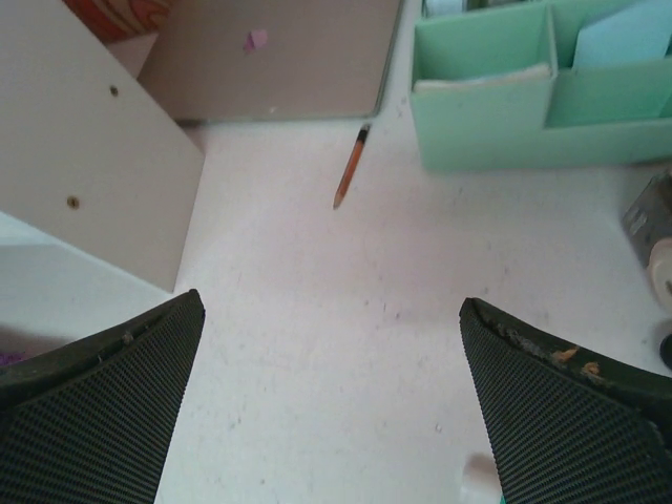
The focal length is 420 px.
| TCP approach distance the grey board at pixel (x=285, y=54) | 35 cm. |
| fingertip plane to the bookshelf | 15 cm. |
| jaw tip to the pencil distance | 23 cm. |
| sideways offset of the grey board from fingertips | Left by 5 cm. |
| L/R of the bookshelf w.r.t. gripper | Left. |
